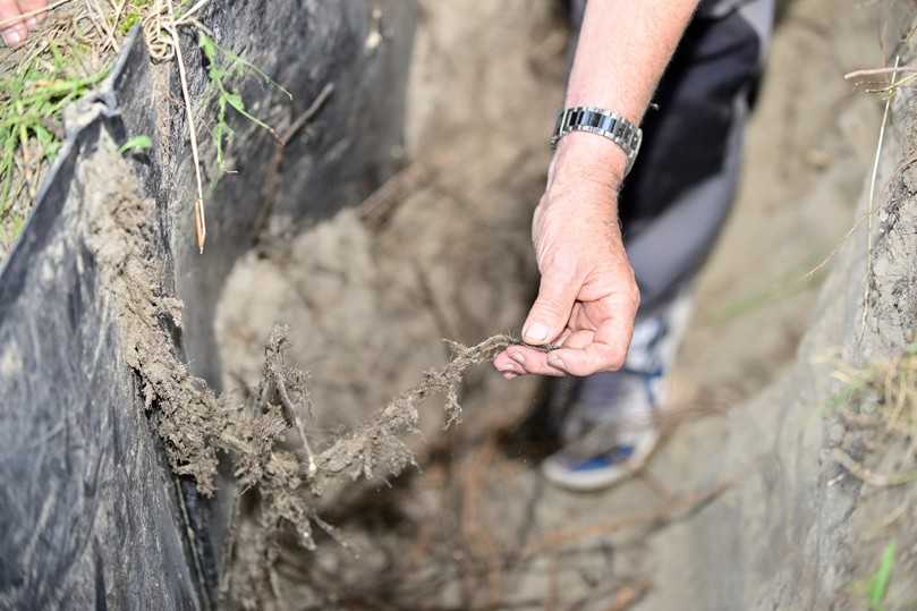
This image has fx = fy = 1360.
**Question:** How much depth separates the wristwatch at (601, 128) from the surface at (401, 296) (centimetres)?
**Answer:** The gap is 46 cm.

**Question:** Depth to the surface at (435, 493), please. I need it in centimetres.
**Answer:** 146 cm or so.

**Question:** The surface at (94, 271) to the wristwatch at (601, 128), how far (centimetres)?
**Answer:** They're about 41 cm apart.

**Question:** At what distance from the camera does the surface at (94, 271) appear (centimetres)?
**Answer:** It's about 88 cm away.

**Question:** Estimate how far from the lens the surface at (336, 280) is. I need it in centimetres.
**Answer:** That's 142 cm.

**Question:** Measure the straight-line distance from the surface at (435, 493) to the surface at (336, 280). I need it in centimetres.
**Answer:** Roughly 25 cm in a straight line.

